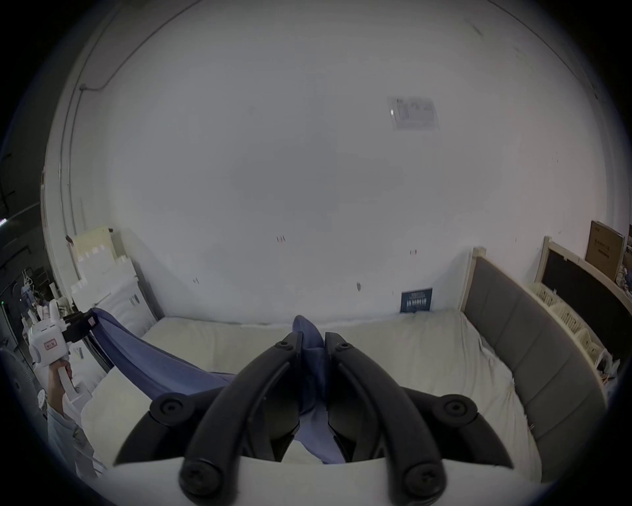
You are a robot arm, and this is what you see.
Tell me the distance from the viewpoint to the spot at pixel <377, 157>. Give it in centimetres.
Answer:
68 cm
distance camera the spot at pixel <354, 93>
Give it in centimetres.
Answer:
59 cm
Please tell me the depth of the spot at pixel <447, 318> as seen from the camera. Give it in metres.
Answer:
0.74 m
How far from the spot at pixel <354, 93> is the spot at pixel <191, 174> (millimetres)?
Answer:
834 mm
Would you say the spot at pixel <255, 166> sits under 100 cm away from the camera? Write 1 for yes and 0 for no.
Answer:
1
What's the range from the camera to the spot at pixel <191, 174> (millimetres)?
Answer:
732 mm
